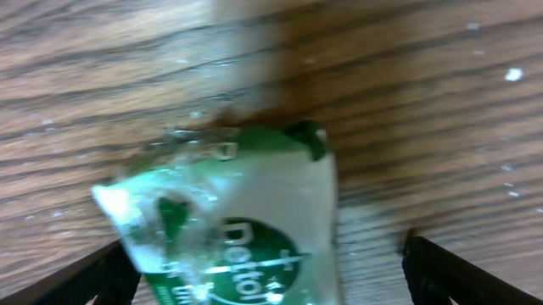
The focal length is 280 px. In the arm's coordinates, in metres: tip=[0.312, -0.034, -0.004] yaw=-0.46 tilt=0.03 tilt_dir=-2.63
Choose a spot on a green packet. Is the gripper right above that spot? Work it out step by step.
Green packet: at (217, 202)
Going straight down, the gripper lands at: (268, 242)
Gap right in the image ≈ -0.011 m
Gap up in the image ≈ 0.037 m
Image right, in the arm's axes = (cos(yaw), sin(yaw)) = (cos(-0.46), sin(-0.46)) = (0.896, -0.444)
Image up, in the arm's axes = (-sin(yaw), cos(yaw)) = (0.444, 0.896)
Move = gap right · image right + gap up · image up = -0.011 · (0.896, -0.444) + 0.037 · (0.444, 0.896) = (0.007, 0.038) m
Goal = tip + move = (0.312, -0.034) + (0.007, 0.038) = (0.319, 0.004) m
Distance to move = √(0.007² + 0.038²) = 0.039 m
Lined up (within 0.02 m)? 0.039 ≥ 0.02, so no
